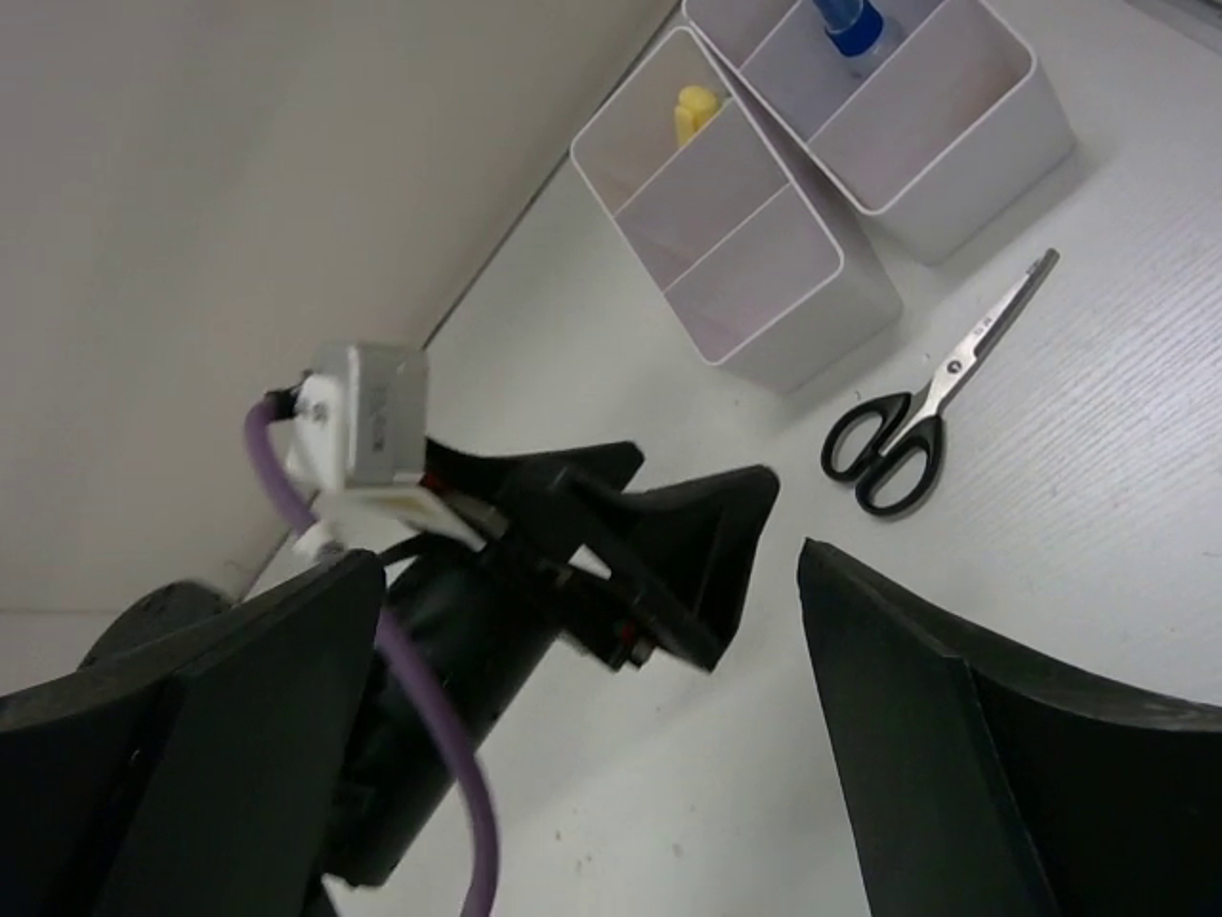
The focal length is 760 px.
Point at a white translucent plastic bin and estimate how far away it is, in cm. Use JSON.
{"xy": [728, 276], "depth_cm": 42.0}
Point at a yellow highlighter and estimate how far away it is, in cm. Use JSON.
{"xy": [697, 106], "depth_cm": 39.1}
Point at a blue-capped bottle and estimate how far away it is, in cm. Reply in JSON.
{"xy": [867, 37], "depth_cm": 35.0}
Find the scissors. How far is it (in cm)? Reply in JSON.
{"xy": [909, 430], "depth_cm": 39.8}
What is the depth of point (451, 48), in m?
0.600
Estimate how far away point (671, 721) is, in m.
0.476
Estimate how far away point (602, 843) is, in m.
0.496
